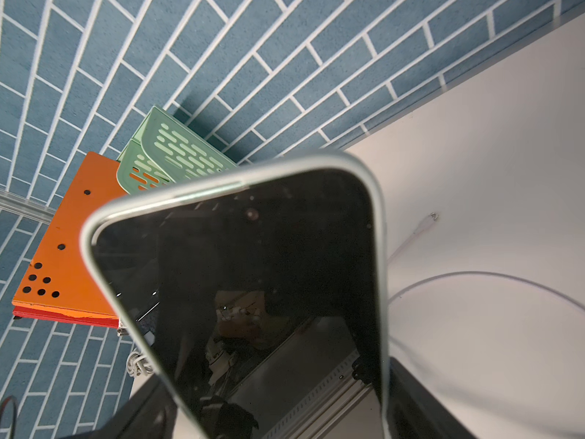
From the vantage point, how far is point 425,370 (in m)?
0.27

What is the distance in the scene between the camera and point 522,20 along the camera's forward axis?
343 millimetres

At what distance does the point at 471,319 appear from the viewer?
261 millimetres

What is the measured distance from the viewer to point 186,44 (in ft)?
1.12

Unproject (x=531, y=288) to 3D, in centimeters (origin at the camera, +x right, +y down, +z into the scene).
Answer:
(22.0, 6.0, 24.5)

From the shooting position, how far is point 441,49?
369 mm

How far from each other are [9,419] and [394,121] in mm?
955

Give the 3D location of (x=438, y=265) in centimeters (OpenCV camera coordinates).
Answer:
(16.8, 5.0, 29.9)

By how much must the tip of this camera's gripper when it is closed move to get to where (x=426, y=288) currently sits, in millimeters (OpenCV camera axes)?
(161, 21, 204)

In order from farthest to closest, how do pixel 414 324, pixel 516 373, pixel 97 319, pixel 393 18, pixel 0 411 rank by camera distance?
1. pixel 0 411
2. pixel 97 319
3. pixel 393 18
4. pixel 414 324
5. pixel 516 373

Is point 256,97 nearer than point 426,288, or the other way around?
point 426,288

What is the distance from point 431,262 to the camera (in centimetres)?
30.5

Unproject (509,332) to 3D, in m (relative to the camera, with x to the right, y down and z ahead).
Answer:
(0.199, 0.097, 0.241)

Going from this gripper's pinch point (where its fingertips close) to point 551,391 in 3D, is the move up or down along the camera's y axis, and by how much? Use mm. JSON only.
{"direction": "down", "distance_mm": 76}

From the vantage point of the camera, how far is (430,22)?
0.34m

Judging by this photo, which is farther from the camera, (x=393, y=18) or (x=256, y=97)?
(x=256, y=97)

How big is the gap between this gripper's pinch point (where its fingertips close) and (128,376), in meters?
0.83

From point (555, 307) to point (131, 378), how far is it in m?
0.90

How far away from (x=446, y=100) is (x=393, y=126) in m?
0.07

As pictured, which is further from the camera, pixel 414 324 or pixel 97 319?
pixel 97 319

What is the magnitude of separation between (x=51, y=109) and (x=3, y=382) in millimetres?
555

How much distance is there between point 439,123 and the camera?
1.224 ft

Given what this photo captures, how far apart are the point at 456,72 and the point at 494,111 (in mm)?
100

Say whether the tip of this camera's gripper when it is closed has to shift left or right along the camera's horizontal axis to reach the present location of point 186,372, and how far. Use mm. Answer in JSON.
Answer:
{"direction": "left", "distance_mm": 28}

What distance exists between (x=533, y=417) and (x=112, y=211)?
32.2 cm

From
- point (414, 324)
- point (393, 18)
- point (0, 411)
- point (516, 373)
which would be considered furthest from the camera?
point (0, 411)

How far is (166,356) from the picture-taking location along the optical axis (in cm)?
7.2
